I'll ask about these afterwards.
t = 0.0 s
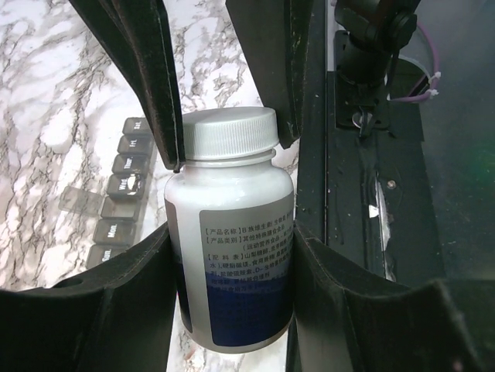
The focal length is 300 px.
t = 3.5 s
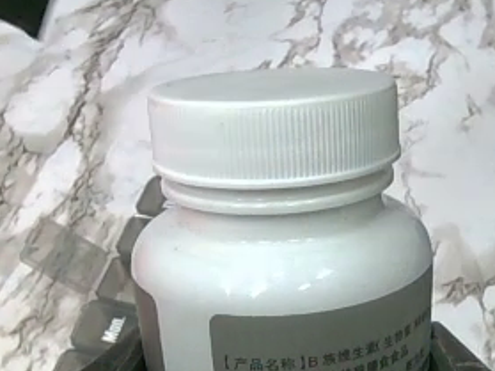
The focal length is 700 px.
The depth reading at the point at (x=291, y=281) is 9.5cm.
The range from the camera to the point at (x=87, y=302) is 38.8cm.
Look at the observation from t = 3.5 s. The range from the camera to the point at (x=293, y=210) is 9.5cm.
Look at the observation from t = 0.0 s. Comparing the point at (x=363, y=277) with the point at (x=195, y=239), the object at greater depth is the point at (x=195, y=239).
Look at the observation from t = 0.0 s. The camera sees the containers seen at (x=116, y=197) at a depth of 34.2cm.
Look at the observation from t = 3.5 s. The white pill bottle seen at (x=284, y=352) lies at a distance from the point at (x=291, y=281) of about 1.0cm.
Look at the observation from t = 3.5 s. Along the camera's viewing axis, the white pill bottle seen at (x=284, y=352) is 9.6cm out.
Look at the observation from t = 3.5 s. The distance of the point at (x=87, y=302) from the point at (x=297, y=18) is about 26.8cm.
